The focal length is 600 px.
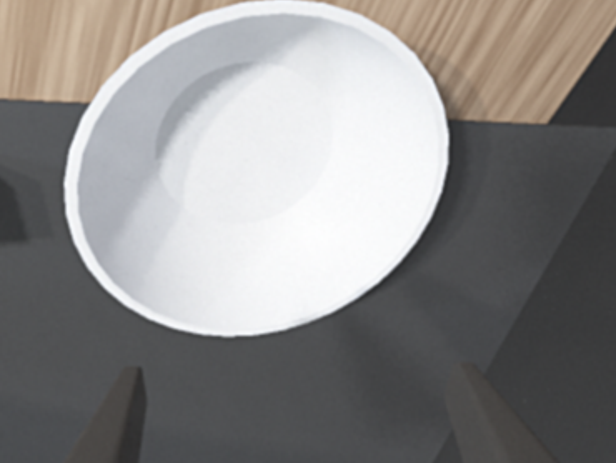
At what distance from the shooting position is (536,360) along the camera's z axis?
1.78m

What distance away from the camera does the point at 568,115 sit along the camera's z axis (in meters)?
1.26

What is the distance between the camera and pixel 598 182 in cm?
139.6

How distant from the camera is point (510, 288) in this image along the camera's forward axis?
298 millimetres

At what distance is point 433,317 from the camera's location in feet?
0.97

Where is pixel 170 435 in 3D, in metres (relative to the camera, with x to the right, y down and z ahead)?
(-0.071, 0.105, 0.298)

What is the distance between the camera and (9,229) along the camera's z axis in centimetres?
20.3

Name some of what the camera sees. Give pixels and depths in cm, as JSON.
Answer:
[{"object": "bowl", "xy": [257, 167], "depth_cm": 21.2}]

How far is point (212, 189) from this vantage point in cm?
21.2

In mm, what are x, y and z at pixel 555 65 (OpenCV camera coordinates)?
(88, -59, 229)

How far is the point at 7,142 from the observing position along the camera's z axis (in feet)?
0.61
